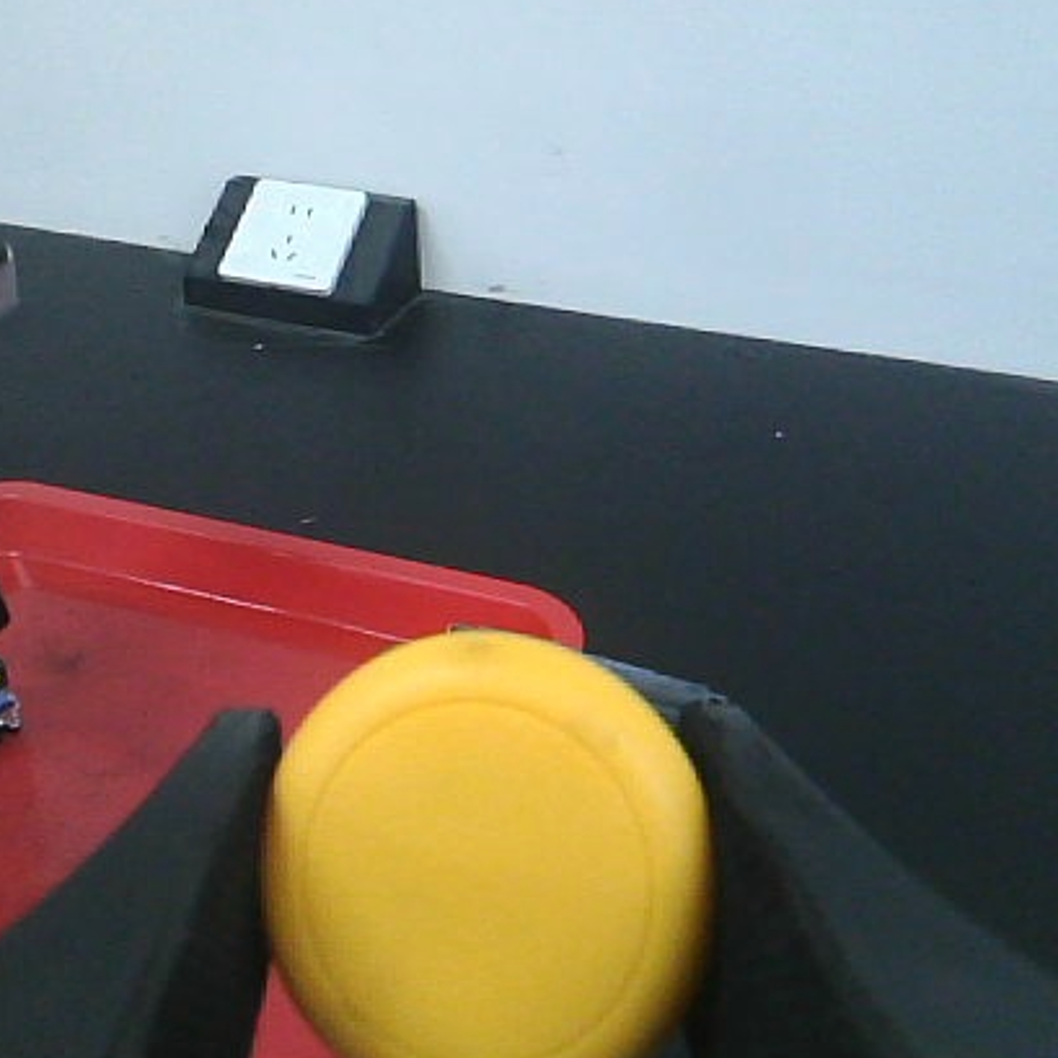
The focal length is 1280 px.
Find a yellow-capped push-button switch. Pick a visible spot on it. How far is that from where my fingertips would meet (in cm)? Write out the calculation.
Where the fingertips would meet: at (476, 802), depth ≈ 12.0 cm
Yellow-capped push-button switch: at (487, 842), depth ≈ 10.0 cm
Ahead = object depth - fingertip depth = 10.0 - 12.0 = -2.0 cm
Right of the fingertips ≈ 0.1 cm
Down from the fingertips ≈ -0.2 cm
Straight-line distance = √(ahead² + right² + down²) = √((-2.0)² + 0.1² + (-0.2)²) = 2.0 cm
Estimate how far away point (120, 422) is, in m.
0.768
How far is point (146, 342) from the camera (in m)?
0.863
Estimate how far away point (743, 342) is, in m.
0.863
